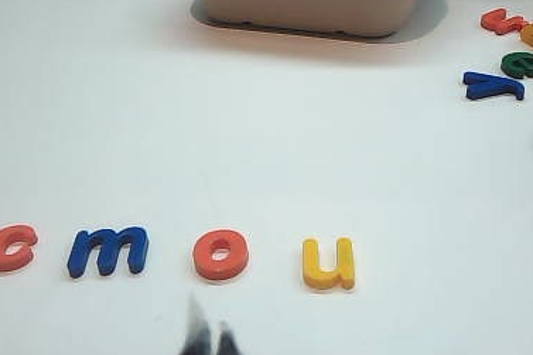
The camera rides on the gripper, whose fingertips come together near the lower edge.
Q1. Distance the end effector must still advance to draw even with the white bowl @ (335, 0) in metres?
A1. 0.330

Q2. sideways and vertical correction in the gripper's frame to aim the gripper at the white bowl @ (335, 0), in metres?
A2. right 0.044 and down 0.086

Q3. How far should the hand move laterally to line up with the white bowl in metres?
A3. right 0.044

